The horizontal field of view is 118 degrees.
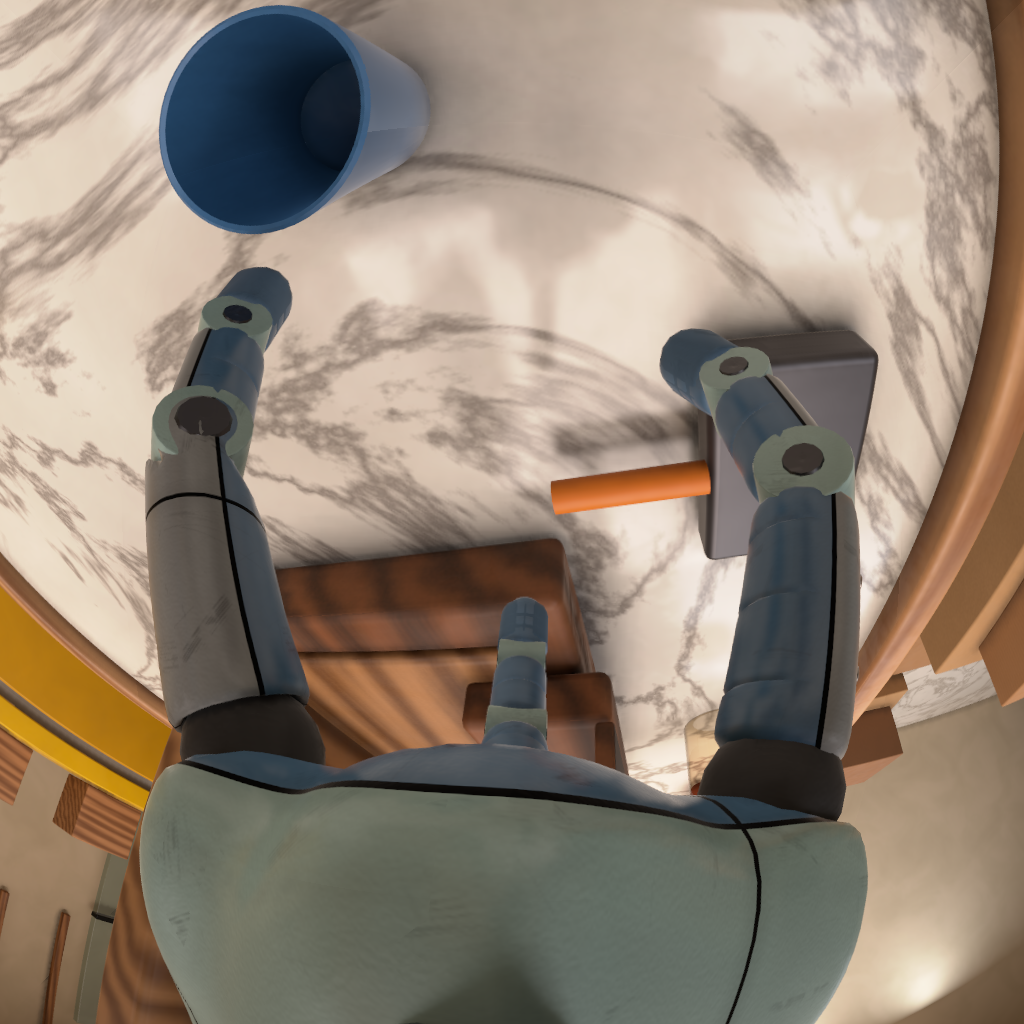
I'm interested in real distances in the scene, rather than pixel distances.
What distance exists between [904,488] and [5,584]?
994 mm

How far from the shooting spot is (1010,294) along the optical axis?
14.3 centimetres

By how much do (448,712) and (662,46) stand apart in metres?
0.429

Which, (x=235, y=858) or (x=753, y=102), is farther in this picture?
(x=753, y=102)

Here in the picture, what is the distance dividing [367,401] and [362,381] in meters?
0.012

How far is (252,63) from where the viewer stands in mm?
93

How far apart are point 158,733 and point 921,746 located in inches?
186.37

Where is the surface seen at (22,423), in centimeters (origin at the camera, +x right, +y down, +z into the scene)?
(-41.6, -7.5, 27.0)

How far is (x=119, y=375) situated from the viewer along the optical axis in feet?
0.793

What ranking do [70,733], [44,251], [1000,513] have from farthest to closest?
[70,733]
[1000,513]
[44,251]

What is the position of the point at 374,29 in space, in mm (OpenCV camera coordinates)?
(-54, -190, 124)

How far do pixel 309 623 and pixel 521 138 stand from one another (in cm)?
30.6

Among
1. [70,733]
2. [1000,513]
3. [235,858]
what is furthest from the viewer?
[70,733]

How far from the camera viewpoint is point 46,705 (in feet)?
4.045

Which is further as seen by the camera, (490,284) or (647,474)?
(647,474)

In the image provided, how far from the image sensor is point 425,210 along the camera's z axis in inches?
7.16

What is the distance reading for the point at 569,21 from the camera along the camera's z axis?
0.397 ft

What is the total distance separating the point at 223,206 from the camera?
0.109 metres

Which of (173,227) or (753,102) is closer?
(753,102)

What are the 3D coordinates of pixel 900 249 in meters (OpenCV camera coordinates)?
(0.186, -0.126, 0.162)

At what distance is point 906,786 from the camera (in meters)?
2.296

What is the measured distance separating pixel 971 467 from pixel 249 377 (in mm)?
358

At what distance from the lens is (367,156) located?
10.3 cm
